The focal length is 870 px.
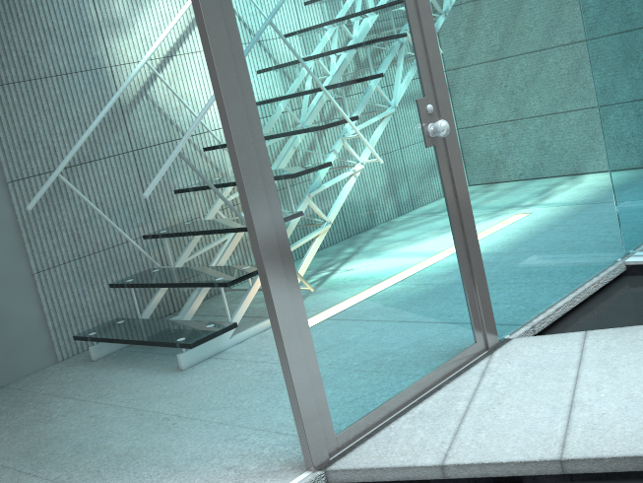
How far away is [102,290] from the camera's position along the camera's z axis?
157 inches

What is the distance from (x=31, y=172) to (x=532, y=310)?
220 centimetres

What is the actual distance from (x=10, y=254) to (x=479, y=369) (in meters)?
2.13

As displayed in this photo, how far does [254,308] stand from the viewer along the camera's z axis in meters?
3.98

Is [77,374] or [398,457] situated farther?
[77,374]

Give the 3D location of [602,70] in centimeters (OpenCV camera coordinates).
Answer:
(104, -64, 325)

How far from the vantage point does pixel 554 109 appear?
3064mm

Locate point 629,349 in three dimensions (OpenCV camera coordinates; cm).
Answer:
(86, 30, 245)

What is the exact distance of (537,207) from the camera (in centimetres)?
295

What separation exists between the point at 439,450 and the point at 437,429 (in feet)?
0.41

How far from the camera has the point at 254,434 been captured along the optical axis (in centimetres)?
248

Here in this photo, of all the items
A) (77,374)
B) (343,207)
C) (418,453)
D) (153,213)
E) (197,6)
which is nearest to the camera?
(197,6)

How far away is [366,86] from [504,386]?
2.95 ft

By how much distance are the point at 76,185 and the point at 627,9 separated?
2407 mm

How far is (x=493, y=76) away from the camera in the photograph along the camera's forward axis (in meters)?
2.80

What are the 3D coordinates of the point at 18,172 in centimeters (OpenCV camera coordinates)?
(-129, -29, 371)

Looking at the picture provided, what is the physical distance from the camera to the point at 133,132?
13.6ft

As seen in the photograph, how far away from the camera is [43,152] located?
381cm

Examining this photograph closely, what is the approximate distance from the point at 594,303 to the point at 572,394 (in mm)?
955

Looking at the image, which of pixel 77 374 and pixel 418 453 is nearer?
pixel 418 453

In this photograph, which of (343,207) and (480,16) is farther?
(480,16)

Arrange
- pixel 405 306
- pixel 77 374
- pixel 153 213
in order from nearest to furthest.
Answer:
pixel 405 306, pixel 77 374, pixel 153 213

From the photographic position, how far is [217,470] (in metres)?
2.29
